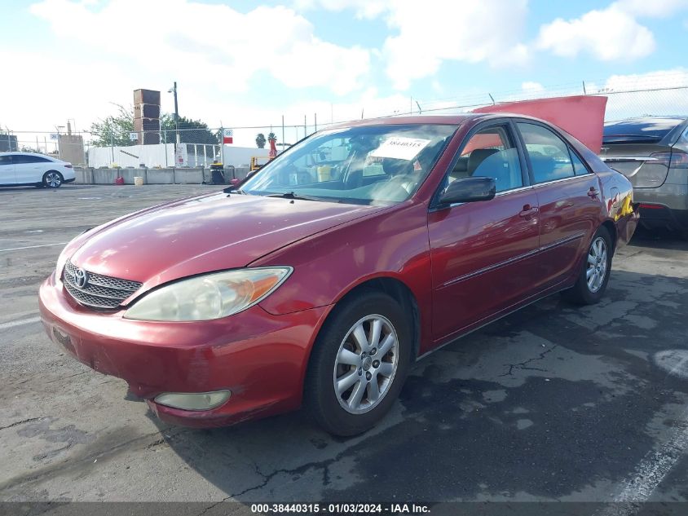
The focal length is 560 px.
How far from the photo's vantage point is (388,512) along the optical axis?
2250 millimetres

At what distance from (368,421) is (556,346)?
1.85 meters

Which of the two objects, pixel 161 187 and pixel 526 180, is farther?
pixel 161 187

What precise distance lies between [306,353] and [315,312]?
0.18 meters

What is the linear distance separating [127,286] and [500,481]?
6.11ft

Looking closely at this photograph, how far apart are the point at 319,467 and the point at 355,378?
1.44ft

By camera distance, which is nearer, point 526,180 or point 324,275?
point 324,275

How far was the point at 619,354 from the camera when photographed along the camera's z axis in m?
3.85

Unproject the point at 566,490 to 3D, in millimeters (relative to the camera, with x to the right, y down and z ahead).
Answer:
(946, 989, 2380)

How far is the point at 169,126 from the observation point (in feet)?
202

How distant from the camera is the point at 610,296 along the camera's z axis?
5252mm

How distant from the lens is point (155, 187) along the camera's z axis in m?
24.3

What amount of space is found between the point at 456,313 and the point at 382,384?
0.72 meters

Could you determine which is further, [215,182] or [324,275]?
[215,182]

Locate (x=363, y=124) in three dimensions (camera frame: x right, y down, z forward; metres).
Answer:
(0.14, -0.99, 4.15)

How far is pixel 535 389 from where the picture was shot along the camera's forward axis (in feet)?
10.9

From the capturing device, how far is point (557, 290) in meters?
4.40

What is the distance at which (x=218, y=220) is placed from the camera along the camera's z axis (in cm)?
299

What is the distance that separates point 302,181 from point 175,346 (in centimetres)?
190

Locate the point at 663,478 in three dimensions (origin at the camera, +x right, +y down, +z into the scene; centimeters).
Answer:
(140, 97, 246)

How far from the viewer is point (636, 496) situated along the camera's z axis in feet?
7.69

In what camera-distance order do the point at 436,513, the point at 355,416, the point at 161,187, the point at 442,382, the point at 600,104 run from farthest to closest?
1. the point at 161,187
2. the point at 600,104
3. the point at 442,382
4. the point at 355,416
5. the point at 436,513

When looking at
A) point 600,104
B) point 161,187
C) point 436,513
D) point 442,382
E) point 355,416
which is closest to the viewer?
point 436,513
